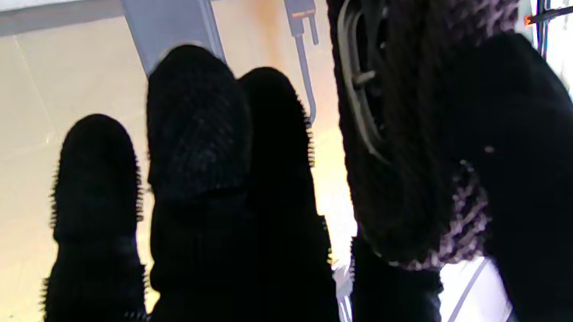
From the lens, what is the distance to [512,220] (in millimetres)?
64

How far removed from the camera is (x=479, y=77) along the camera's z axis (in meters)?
0.081

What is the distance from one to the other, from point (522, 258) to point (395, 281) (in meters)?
0.063

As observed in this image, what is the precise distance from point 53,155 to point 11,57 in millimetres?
73

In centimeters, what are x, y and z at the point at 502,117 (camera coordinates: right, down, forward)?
(3.7, -0.7, 7.3)

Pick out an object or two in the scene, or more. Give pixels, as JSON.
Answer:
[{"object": "buckle", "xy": [360, 72]}]

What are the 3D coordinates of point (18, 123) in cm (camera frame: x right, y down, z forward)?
(-18.8, -2.6, 29.5)

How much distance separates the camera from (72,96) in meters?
0.320

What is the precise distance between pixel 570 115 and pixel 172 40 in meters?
0.355

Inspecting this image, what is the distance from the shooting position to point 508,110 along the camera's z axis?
2.87 inches

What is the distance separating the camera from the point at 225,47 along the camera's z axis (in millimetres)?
418

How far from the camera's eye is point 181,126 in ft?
0.264

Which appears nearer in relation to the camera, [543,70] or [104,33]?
[543,70]

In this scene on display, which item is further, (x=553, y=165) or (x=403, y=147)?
(x=403, y=147)

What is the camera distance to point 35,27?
0.301 m

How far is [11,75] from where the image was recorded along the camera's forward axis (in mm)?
291

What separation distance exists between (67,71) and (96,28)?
4.2cm

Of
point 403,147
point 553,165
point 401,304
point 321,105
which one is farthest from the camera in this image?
point 321,105
